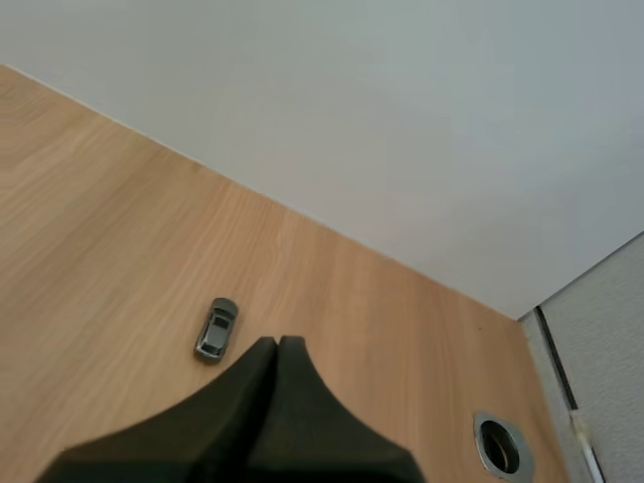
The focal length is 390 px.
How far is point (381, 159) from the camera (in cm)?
47.7
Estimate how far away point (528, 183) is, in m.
0.473
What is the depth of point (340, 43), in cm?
39.7
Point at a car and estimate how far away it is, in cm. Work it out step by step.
Position in the image: (213, 337)
Edge pixels: (203, 325), (229, 335)
Span in pixels = sqrt((229 - 203)^2 + (335 - 325)^2) = 28 px
Real span: about 2.5 cm
Depth = focal length * real span / span in pixels = 390 * 2.5 / 28 = 34.8 cm
